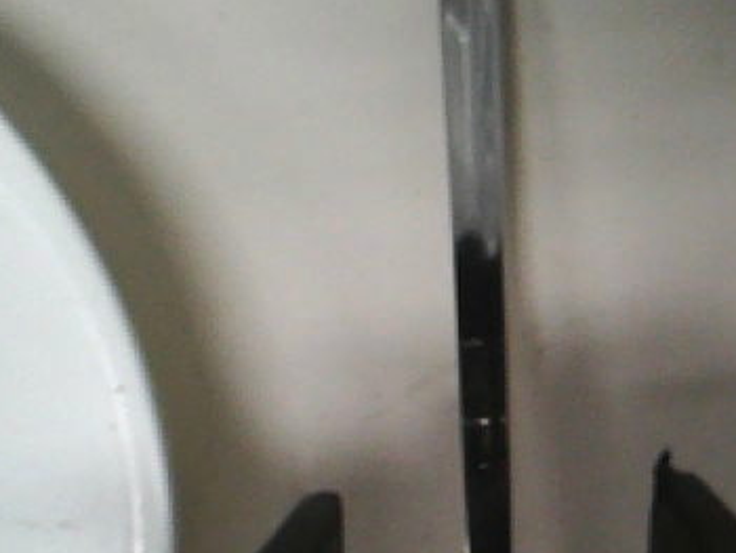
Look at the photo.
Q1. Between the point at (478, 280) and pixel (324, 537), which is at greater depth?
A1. the point at (478, 280)

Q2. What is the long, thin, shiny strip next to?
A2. The strip is to the right of a white object with a curved edge.

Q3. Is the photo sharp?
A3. No, it's rather blurry

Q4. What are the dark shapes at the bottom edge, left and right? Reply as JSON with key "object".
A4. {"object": "gripper fingertips"}

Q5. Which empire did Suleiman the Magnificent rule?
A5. The Ottoman Empire

